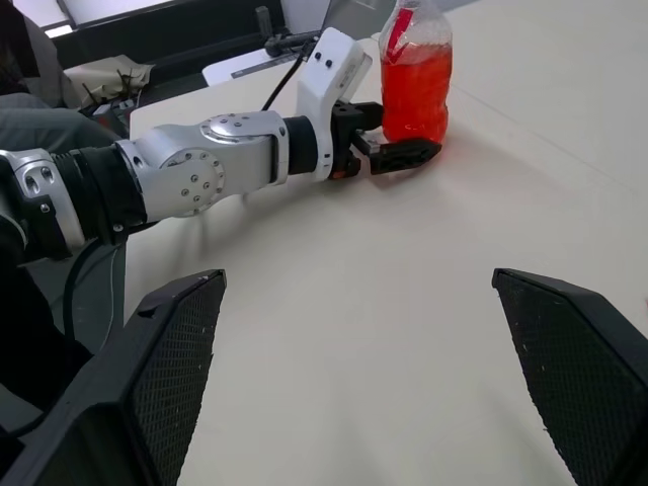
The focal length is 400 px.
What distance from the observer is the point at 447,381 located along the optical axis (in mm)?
226

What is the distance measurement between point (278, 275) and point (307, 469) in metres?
0.138

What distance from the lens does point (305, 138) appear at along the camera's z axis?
13.15 inches

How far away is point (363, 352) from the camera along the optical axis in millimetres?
248

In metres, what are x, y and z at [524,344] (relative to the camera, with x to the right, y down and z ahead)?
(0.047, 0.023, 0.090)

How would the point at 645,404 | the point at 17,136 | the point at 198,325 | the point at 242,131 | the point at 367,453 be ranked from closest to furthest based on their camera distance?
the point at 645,404, the point at 198,325, the point at 367,453, the point at 242,131, the point at 17,136

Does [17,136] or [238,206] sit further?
[17,136]

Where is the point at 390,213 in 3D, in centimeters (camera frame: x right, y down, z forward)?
(6.0, -2.5, 33.4)

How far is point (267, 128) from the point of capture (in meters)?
0.314

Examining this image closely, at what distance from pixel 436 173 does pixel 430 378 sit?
0.198m

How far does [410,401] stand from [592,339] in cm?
17.0

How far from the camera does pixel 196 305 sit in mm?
85

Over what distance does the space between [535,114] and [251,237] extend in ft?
1.024

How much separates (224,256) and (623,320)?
292 millimetres

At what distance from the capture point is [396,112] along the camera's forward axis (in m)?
0.353

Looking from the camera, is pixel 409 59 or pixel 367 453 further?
pixel 409 59

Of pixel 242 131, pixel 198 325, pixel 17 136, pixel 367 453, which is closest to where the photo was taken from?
pixel 198 325

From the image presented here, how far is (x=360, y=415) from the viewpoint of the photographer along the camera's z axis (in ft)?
0.727

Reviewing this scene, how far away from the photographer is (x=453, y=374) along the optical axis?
228 mm

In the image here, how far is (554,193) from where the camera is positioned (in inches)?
12.56

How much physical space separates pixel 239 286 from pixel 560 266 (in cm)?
22.7

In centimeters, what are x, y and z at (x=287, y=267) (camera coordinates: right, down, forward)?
(-2.4, 1.9, 31.0)

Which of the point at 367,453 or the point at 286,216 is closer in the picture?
the point at 367,453
